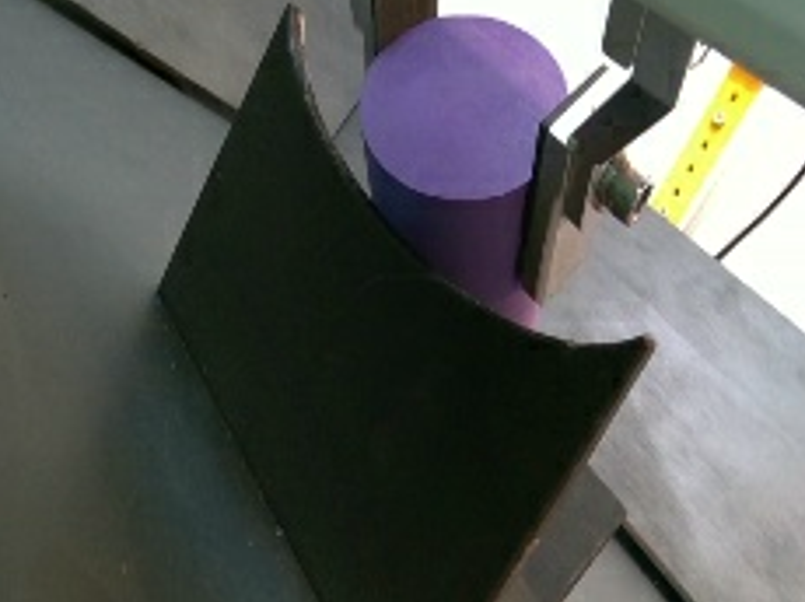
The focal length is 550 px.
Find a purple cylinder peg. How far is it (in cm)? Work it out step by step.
Position in the image: (453, 113)
Endpoints: (369, 153), (528, 174)
Span in the image = sqrt((528 - 369)**2 + (174 - 153)**2) = 160 px
Physical span ~ 3.5 cm
Depth = focal length * physical span / span in the image = 550 * 3.5 / 160 = 12.0 cm
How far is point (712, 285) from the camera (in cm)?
40.1
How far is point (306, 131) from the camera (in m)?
0.140
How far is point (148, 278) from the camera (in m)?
0.165
